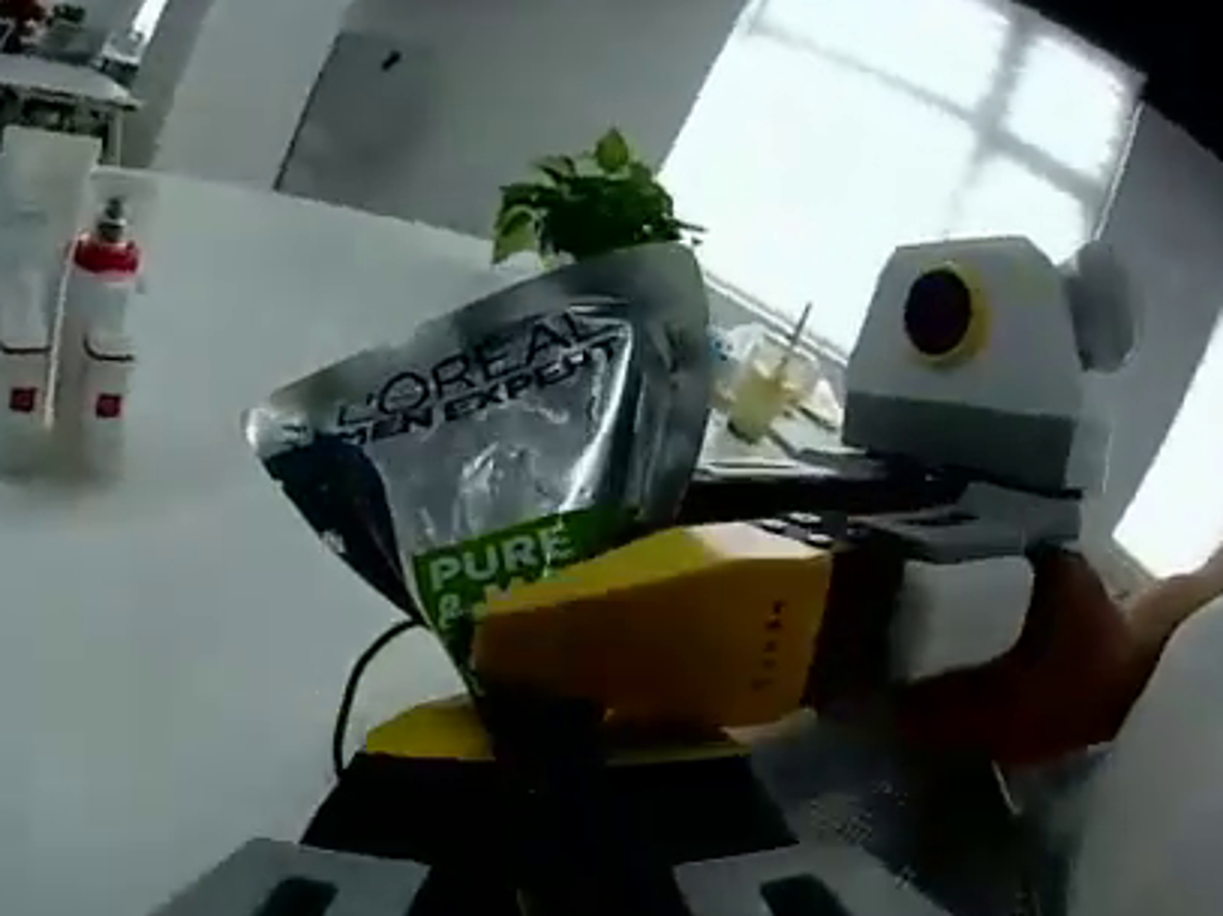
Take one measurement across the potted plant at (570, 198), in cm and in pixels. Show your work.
True span: about 31.4 cm
Edges: (498, 212), (658, 183)
Span in the image = sqrt((658 - 498)^2 + (212 - 183)^2) = 163 px
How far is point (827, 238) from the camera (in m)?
2.253
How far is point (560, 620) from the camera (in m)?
0.077
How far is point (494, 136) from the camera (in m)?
2.829
